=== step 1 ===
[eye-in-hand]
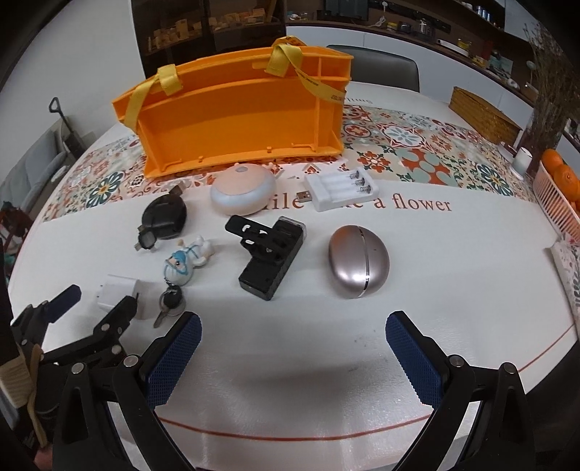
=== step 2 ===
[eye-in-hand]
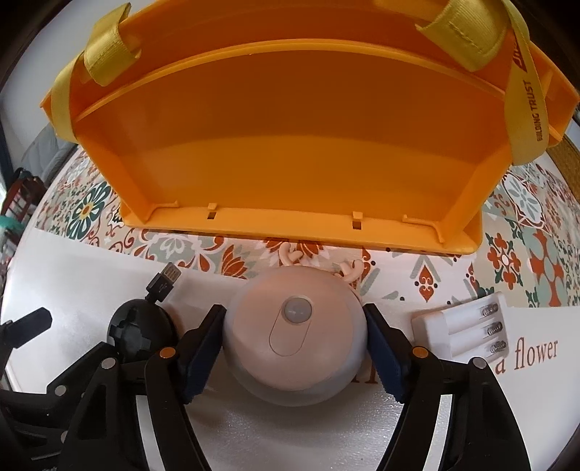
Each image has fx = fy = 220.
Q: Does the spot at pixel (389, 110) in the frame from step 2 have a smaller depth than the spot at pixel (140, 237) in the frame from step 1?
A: Yep
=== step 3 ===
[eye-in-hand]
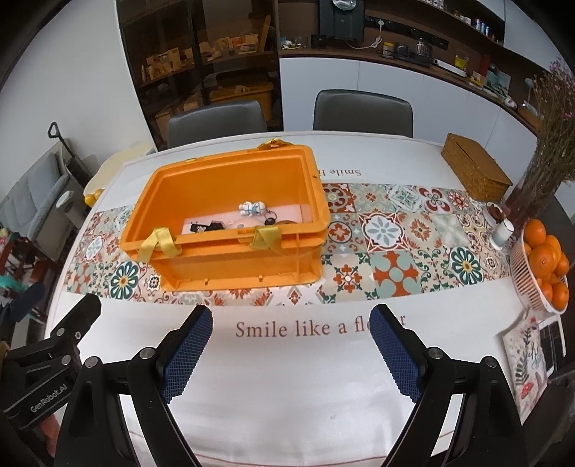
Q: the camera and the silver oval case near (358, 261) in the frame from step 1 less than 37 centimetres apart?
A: Yep
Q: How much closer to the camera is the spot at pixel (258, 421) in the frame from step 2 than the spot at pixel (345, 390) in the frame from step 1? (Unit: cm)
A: 4 centimetres
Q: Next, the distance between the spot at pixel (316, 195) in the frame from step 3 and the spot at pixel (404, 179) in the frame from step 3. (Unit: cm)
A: 39 centimetres
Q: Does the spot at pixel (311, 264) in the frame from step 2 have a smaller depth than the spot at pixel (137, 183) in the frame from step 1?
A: Yep
